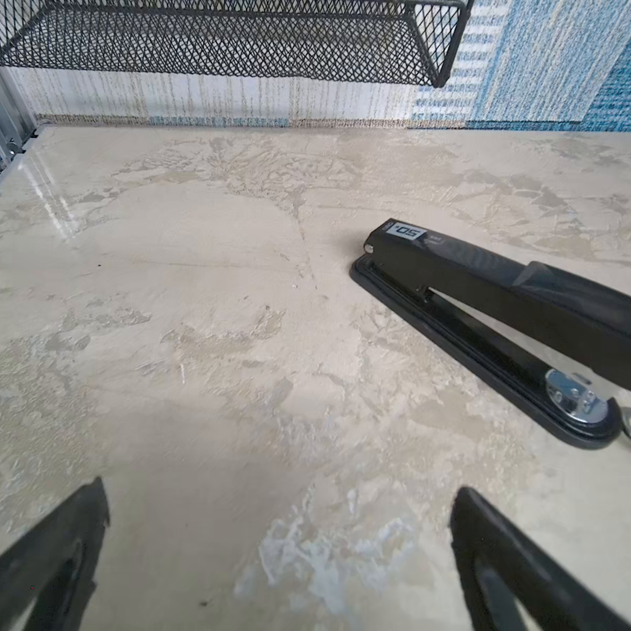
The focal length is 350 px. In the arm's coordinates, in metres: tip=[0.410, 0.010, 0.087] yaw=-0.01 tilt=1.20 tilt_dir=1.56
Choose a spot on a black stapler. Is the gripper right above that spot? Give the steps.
Black stapler: at (559, 340)
Going straight down, the gripper lands at: (275, 557)
Gap right in the image ~ 0.127 m
Gap up in the image ~ 0.067 m
Image right, in the arm's axes = (cos(yaw), sin(yaw)) = (cos(-0.01), sin(-0.01)) = (1.000, -0.010)
Image up, in the arm's axes = (-sin(yaw), cos(yaw)) = (0.010, 1.000)
Move = gap right * image right + gap up * image up = 0.127 * (1.000, -0.010) + 0.067 * (0.010, 1.000) = (0.128, 0.066) m
New position = tip + move = (0.410, 0.010) + (0.128, 0.066) = (0.538, 0.076) m
Length of the move = sqrt(0.128**2 + 0.066**2) = 0.144 m
Lined up (within 0.02 m)? 0.144 >= 0.02, so no
